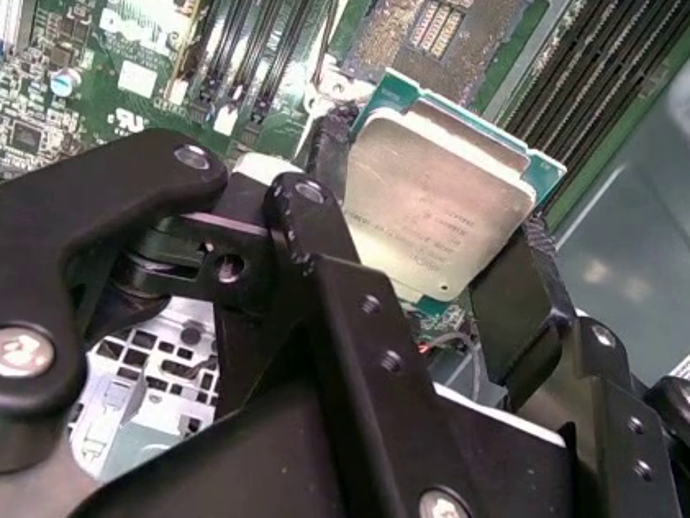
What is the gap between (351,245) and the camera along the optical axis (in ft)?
0.345

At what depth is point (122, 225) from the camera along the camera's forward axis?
3.50 inches

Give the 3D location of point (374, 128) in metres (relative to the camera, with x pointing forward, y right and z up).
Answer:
(0.139, 0.006, 0.028)

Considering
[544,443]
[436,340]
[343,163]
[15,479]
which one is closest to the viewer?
[15,479]

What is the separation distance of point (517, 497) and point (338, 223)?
0.051 metres

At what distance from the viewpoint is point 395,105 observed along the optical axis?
0.468ft

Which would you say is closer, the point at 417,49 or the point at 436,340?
the point at 417,49

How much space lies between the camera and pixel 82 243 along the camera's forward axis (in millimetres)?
81

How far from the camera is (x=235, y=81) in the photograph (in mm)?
246

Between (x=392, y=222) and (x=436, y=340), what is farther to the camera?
(x=436, y=340)

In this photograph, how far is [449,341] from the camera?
0.326 meters

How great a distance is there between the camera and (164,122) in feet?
0.867

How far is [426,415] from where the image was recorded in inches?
2.96

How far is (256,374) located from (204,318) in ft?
0.835

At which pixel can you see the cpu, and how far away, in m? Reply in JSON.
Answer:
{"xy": [440, 197], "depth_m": 0.149}

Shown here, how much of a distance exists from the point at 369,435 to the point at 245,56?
20.0cm

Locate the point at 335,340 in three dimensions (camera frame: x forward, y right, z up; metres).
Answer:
(0.081, -0.001, -0.010)

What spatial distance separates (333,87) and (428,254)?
0.111 meters
